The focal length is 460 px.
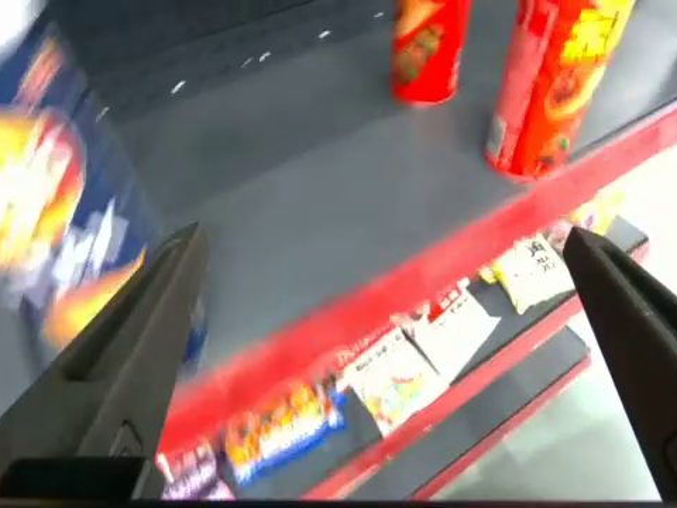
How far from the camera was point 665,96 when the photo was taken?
423mm

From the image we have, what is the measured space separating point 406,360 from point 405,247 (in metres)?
0.395

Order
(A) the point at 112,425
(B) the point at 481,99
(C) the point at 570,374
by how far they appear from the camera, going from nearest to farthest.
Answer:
(A) the point at 112,425 → (B) the point at 481,99 → (C) the point at 570,374

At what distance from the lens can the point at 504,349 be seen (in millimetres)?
717

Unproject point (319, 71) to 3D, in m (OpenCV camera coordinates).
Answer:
(-0.019, -0.196, 0.498)

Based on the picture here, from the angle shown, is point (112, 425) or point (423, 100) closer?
point (112, 425)

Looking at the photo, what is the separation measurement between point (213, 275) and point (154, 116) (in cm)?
22.8

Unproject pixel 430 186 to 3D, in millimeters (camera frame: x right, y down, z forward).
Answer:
(75, -53, 367)

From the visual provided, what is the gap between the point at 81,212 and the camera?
17.6cm

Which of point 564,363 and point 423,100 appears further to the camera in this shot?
point 564,363

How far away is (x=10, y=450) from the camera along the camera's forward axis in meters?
0.068

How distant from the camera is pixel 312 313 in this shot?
29.6 centimetres

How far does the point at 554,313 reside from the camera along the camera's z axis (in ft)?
2.497

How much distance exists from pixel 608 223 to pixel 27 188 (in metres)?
0.892

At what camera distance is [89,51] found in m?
0.425

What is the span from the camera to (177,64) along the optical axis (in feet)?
1.533

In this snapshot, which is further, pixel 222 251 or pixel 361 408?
pixel 361 408

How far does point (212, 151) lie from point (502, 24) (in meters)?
0.373

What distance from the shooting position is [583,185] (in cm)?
37.9

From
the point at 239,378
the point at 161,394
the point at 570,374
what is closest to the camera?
the point at 161,394

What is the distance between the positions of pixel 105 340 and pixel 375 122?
378 millimetres

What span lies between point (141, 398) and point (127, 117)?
446 mm

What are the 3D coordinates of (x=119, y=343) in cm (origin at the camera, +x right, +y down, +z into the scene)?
(-4.1, 1.7, 8.8)
